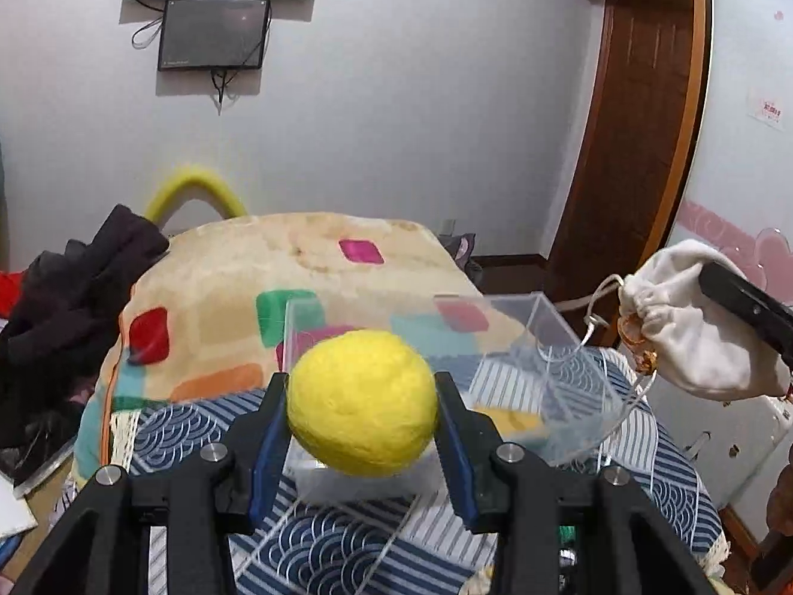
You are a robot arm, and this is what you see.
[request] How wide is the yellow ball at (361,396), so I know how far to open the claw in cm?
[reply] 4.2 cm.
[request] What's the distance from my viewpoint to the blue patterned cloth at (348,591) in cm?
[reply] 18.4 cm.
[request] Tell me how far into the scene the yellow ball at (361,396) sits, measured from the camera. Measure in cm.
[reply] 9.5 cm.
